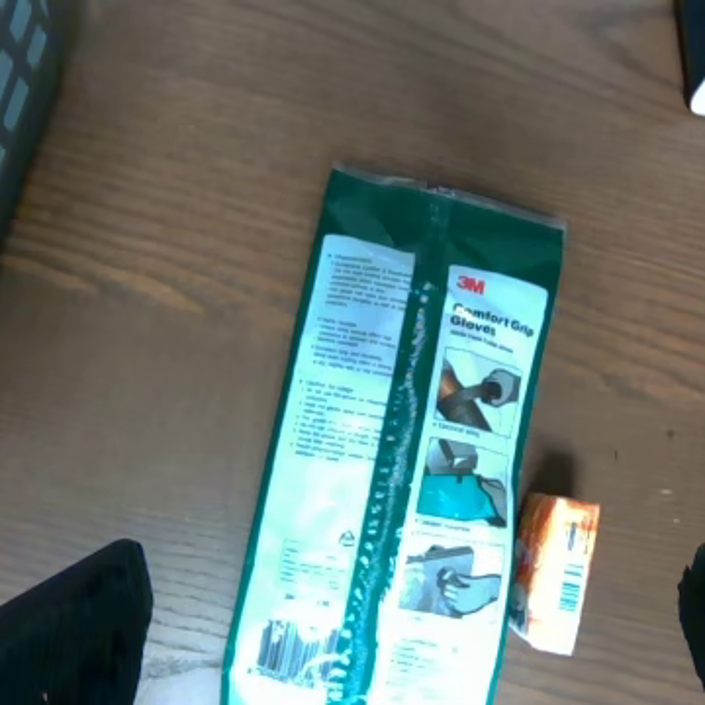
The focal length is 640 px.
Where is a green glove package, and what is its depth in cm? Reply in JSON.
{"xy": [371, 613], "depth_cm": 31.0}
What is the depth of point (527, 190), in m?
0.405
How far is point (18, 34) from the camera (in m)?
0.301
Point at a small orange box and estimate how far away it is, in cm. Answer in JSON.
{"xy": [557, 519], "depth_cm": 32.2}
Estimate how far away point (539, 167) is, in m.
0.408
